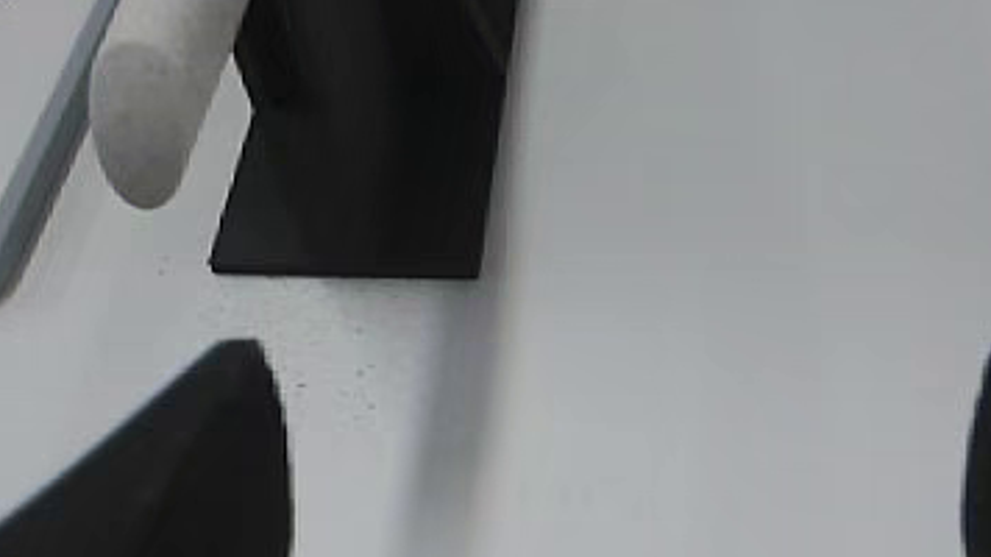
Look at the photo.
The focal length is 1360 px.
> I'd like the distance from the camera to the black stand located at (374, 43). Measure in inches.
15.4in
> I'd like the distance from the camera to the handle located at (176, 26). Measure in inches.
10.1in
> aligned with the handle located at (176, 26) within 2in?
No
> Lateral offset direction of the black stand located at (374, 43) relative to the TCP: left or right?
Left
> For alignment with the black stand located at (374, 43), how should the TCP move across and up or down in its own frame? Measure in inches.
2.7in left, 2.3in down
